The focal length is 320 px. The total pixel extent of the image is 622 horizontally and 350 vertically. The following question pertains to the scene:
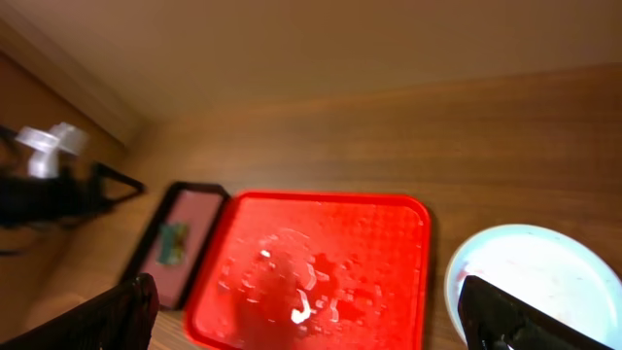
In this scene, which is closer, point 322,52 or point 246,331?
point 246,331

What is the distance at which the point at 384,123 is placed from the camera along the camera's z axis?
63.5 centimetres

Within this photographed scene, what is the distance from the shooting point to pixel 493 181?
49.0cm

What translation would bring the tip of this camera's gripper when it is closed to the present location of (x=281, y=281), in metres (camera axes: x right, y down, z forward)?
(-0.046, 0.149, 0.444)

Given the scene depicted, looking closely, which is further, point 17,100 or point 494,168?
point 17,100

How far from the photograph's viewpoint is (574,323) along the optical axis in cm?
36.2

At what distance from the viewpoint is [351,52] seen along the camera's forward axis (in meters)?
0.620

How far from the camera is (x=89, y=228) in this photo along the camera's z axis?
843 millimetres

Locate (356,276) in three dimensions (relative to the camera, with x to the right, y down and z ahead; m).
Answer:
(0.075, 0.161, 0.493)

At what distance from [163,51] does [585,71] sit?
84.1 cm

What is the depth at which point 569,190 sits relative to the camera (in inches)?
17.39

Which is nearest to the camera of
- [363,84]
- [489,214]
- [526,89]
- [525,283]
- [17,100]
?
[525,283]

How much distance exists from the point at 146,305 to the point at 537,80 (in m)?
0.677

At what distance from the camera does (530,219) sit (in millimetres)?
442

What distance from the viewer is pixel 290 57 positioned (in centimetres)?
66.9

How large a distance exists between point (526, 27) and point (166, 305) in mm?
798

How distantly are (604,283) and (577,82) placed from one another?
0.337 metres

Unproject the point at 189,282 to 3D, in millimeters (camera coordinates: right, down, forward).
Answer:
(-227, 207, 597)

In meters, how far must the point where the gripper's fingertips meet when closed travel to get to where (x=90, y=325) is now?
0.054

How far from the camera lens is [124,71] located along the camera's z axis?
32.98 inches

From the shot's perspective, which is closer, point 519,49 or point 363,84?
point 519,49

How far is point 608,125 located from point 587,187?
0.112m

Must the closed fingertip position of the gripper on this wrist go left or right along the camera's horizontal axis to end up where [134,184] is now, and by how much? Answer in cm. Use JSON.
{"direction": "left", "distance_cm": 23.7}

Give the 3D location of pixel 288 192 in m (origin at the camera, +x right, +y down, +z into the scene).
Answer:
(-0.039, 0.036, 0.622)

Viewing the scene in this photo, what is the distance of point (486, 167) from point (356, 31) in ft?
1.078

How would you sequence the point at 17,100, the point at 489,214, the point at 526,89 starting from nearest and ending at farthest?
the point at 489,214, the point at 526,89, the point at 17,100

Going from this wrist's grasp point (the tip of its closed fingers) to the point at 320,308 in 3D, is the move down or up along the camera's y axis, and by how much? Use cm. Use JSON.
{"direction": "down", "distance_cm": 17.5}
